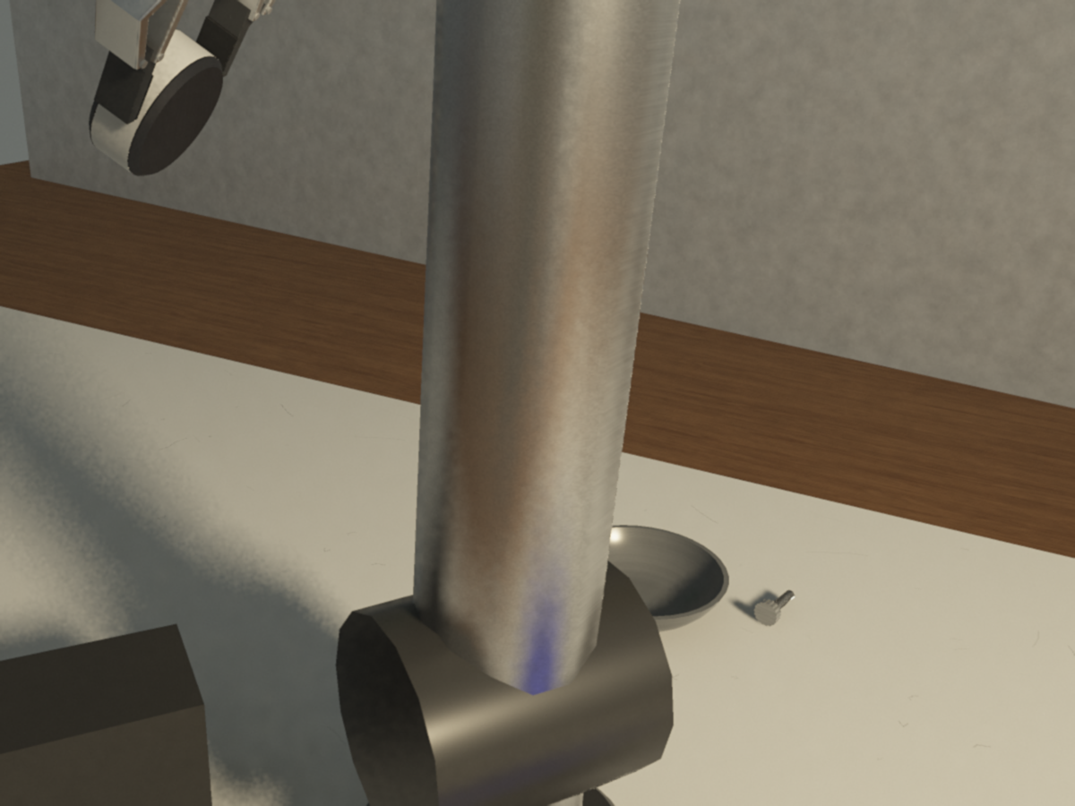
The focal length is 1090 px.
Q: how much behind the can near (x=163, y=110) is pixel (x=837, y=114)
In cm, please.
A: Roughly 253.2 centimetres farther from the camera.
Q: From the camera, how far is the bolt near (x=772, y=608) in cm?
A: 60.1 centimetres, roughly.
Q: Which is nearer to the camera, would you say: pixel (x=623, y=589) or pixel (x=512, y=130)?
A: Pixel (x=512, y=130), by the look of it.
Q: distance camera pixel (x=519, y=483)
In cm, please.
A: I'd say 30.7 centimetres.
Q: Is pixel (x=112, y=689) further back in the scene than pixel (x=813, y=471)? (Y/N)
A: N.
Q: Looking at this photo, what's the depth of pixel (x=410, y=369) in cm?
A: Its depth is about 305.8 centimetres.
